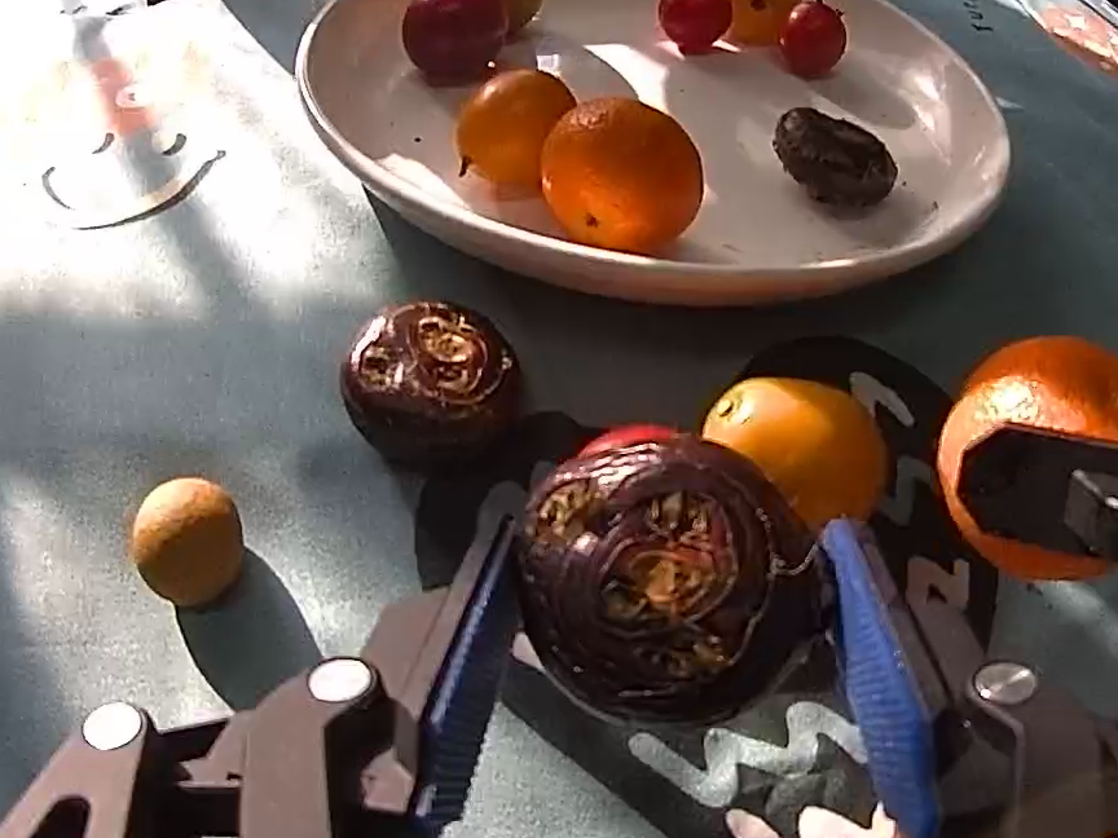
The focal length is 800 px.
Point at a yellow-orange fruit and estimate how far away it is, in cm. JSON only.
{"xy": [797, 442], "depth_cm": 16.2}
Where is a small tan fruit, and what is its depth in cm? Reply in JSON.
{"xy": [189, 539], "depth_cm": 13.6}
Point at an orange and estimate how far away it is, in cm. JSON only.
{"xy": [1064, 383], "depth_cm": 12.6}
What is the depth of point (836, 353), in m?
0.22
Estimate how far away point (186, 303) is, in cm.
19.8
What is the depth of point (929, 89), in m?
0.32
